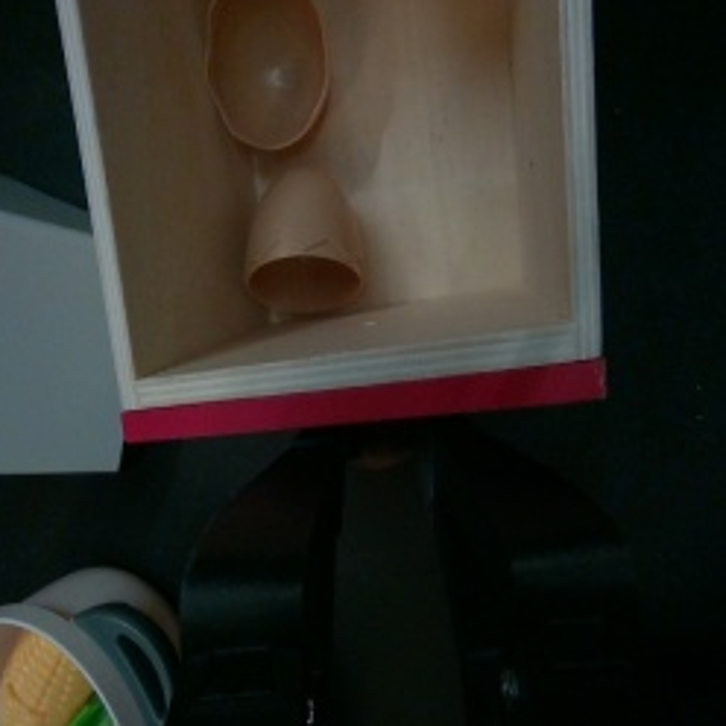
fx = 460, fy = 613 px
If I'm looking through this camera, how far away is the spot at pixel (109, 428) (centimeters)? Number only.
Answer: 18.5
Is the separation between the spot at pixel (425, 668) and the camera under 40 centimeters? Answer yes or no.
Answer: yes
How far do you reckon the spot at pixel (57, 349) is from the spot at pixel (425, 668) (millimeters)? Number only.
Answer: 173
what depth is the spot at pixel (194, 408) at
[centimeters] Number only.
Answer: 10.6
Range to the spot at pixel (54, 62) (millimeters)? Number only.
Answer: 214
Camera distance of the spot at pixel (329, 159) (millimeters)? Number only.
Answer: 172
